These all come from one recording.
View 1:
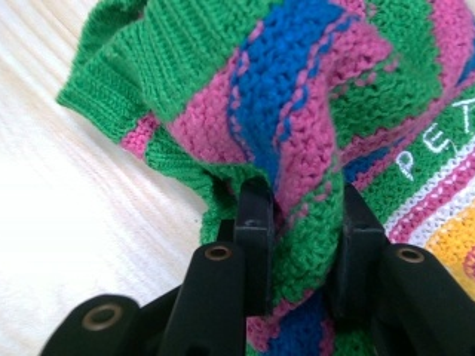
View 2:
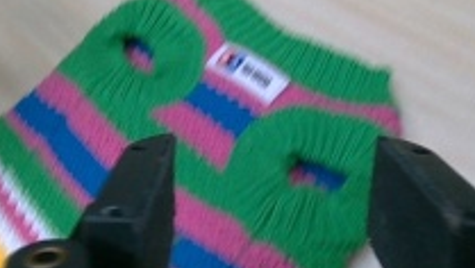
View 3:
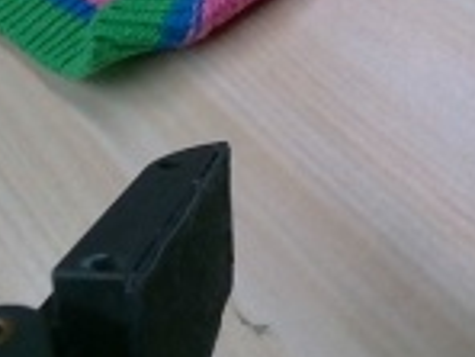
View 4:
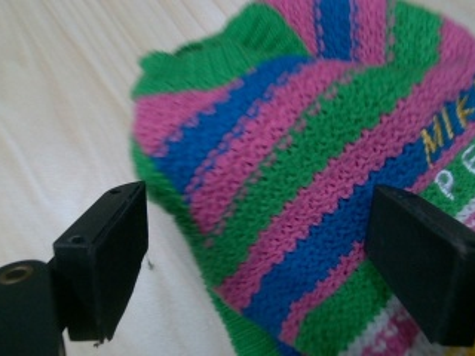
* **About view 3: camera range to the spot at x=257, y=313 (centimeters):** 14.7
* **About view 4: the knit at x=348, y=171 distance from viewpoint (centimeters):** 9.4
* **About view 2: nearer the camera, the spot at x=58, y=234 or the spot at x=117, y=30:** spot at x=58, y=234
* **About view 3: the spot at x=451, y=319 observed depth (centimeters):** 12.9
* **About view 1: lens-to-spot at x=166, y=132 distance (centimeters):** 9.8
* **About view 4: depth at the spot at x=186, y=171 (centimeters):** 9.4
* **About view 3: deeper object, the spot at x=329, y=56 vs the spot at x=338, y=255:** spot at x=329, y=56
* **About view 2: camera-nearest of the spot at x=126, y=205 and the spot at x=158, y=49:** spot at x=126, y=205
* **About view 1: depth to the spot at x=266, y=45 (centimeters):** 6.8
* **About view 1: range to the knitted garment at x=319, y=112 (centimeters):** 6.7
